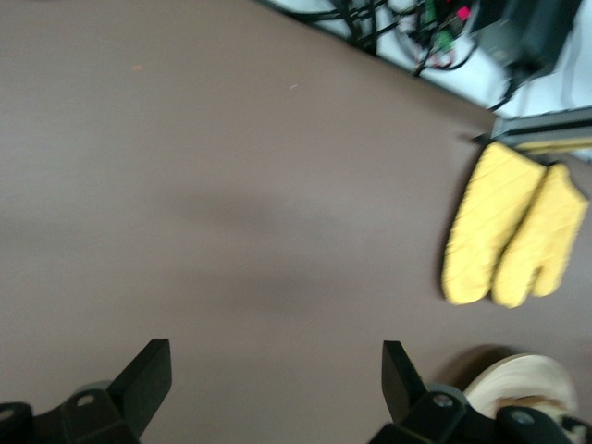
Of the two, the surface at (372, 325) and the surface at (163, 83), which one is farther back?
surface at (372, 325)
Is the surface at (525, 332) nearer the camera than the surface at (267, 196) is?
No.
Report the depth value at the surface at (330, 404). Give it in inches. Roughly is fine.
18
Find the depth of the surface at (450, 267). Give it in inches. Roughly is fine.
19
